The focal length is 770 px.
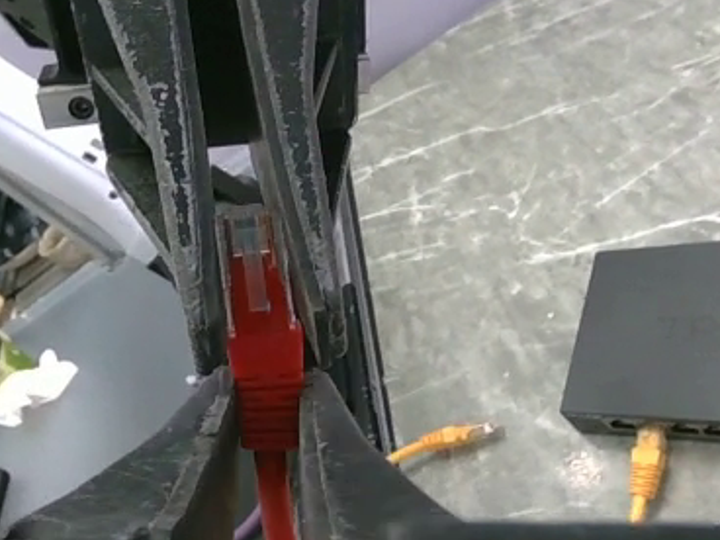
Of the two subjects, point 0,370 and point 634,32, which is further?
point 0,370

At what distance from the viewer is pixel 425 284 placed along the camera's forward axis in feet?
1.80

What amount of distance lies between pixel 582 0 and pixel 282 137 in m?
0.57

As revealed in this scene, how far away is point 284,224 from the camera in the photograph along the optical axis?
0.12 m

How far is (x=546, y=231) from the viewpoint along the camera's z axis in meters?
0.51

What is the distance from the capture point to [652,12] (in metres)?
0.57

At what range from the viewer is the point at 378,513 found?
0.08 metres

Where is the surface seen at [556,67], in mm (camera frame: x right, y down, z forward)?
(148, -153, 600)

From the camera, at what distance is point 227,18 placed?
0.14m

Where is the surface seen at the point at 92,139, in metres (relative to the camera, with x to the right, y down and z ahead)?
(-0.166, -0.081, 0.469)

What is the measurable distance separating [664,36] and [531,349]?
24.9 centimetres

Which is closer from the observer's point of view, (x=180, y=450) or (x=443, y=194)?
(x=180, y=450)

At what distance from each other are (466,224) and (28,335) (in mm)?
607

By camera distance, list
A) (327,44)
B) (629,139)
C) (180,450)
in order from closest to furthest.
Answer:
(180,450), (327,44), (629,139)

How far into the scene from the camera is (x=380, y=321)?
55.4cm

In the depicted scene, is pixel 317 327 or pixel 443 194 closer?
pixel 317 327

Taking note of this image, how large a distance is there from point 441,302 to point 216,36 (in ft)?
1.33

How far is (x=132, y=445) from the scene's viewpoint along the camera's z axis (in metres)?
0.65

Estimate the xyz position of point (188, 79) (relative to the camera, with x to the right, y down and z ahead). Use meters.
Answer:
(-0.028, -0.031, 0.124)

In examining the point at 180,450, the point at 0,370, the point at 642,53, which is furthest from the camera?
the point at 0,370

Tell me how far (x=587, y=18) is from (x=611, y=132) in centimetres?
13.2

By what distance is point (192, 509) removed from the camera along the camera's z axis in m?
0.08
